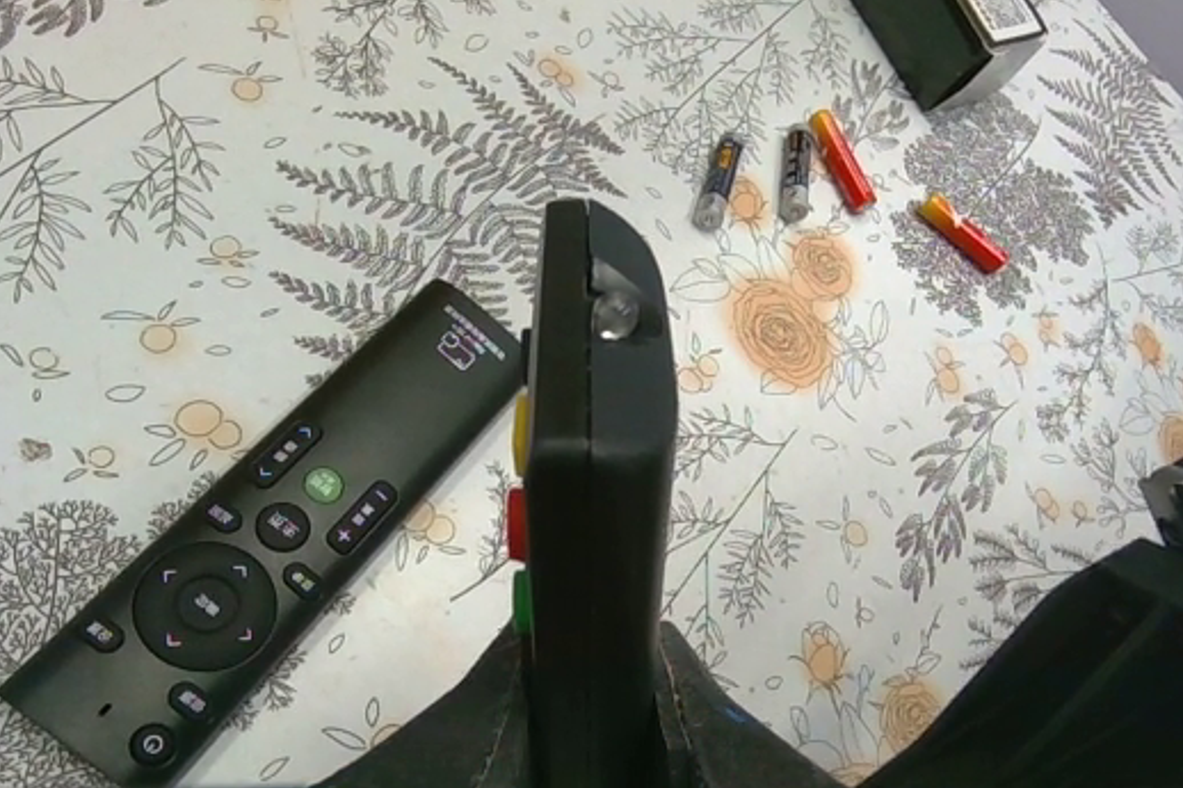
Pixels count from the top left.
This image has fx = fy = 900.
width check, the remote control at <135, 681> vs 8 centimeters: is it wider
True or false?
False
Figure out the length of the remote control at <135, 681>.
Approximately 14.8 centimeters
From the camera, how far is the remote control at <135, 681>?
Approximately 19.0 centimeters
